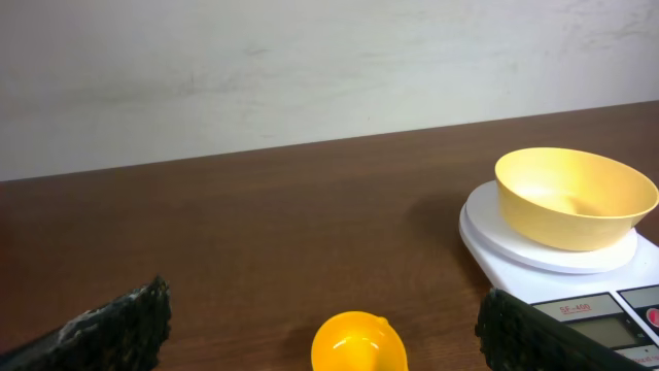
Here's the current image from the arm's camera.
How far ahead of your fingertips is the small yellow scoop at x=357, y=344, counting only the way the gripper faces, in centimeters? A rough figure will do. 10
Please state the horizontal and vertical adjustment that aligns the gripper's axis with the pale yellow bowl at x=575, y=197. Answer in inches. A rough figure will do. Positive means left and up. [-10, -3]
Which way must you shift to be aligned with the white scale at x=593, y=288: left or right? right
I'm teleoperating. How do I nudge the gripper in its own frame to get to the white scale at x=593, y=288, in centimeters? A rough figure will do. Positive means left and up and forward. [-21, -12, 13]
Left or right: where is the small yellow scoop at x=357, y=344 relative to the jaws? right
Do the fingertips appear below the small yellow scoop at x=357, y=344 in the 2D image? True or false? false
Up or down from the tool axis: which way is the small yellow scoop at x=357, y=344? down
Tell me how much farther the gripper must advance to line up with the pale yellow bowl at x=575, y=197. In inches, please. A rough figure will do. 9
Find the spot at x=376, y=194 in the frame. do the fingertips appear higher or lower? lower
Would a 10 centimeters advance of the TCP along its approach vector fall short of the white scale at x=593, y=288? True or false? true
